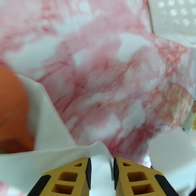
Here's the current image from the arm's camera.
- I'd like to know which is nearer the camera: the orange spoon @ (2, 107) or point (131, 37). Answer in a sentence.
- Measured from the camera, the closer of the orange spoon @ (2, 107) and point (131, 37) is the orange spoon @ (2, 107).
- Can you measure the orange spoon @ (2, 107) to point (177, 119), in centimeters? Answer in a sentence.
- The vector from the orange spoon @ (2, 107) to point (177, 119) has a length of 36.3 centimeters.
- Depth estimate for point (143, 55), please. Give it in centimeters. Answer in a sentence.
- The camera is separated from point (143, 55) by 14.4 centimeters.
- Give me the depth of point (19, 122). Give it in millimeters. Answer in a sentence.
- The range from the camera to point (19, 122) is 71 millimeters.
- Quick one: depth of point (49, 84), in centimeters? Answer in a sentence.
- The distance from the camera to point (49, 84) is 8.5 centimeters.
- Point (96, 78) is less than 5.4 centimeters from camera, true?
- No
